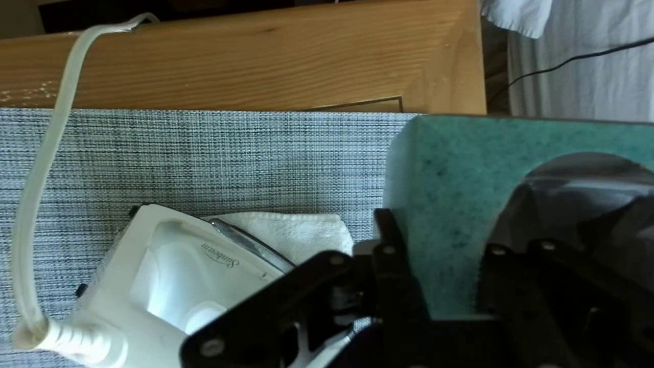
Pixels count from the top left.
Can you tell me which is farther away, the spot at (628, 202) or the spot at (582, 115)? -> the spot at (582, 115)
Determine the distance from the spot at (156, 197) to the spot at (262, 125). -> around 11.0 centimeters
Distance from camera to the tissue box at (455, 143): does it exceed 6.7 centimeters? Reply YES or NO. -> YES
